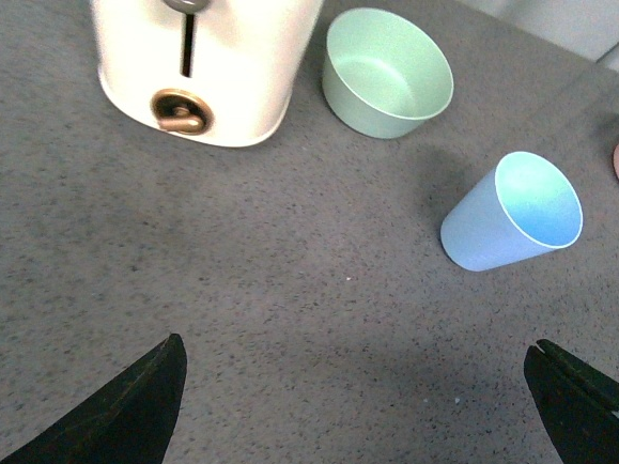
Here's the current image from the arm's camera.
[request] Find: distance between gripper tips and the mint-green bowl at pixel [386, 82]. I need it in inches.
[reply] 14.8 in
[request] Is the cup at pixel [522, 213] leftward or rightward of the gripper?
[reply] right
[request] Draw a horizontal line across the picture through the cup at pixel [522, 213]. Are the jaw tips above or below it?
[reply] below
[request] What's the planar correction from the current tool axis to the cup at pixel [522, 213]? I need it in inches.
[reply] 6.4 in right, 2.7 in down
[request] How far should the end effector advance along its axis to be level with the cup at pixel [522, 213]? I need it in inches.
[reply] 9.5 in
